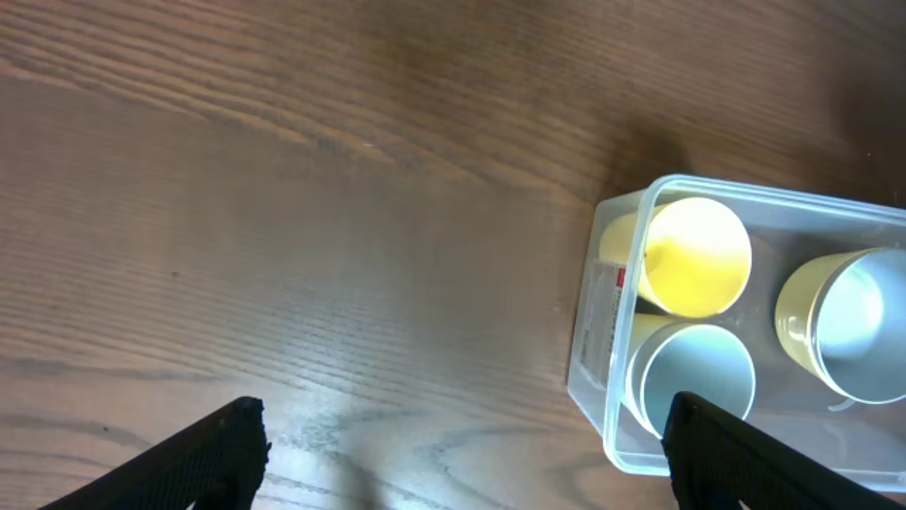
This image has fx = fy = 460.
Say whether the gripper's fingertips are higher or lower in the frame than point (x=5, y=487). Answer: The gripper's fingertips are higher in the frame.
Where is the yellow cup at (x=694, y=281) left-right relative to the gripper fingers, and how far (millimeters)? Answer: Just about 162mm to the right.
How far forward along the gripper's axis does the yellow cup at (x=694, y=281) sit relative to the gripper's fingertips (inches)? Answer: Roughly 7.9in ahead of the tips.
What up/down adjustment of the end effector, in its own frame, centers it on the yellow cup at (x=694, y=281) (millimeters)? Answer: Shift 80mm down.
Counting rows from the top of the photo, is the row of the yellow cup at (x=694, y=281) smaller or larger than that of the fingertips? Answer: The row number is smaller for the yellow cup at (x=694, y=281).
